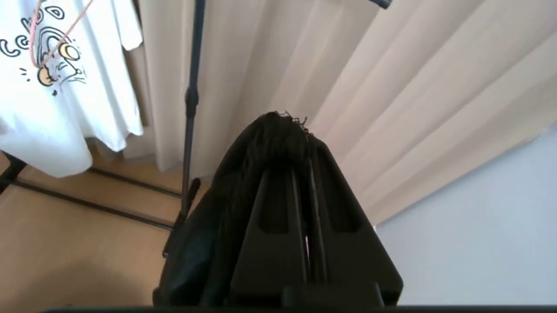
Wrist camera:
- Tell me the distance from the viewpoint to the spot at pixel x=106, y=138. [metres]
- 1.026 metres
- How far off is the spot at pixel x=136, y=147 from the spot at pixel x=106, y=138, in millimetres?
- 340 millimetres
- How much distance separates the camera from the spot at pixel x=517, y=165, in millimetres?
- 877 millimetres
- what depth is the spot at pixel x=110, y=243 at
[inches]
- 47.9 inches
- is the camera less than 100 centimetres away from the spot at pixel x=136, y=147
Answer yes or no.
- no
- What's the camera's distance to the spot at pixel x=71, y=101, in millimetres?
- 846 millimetres
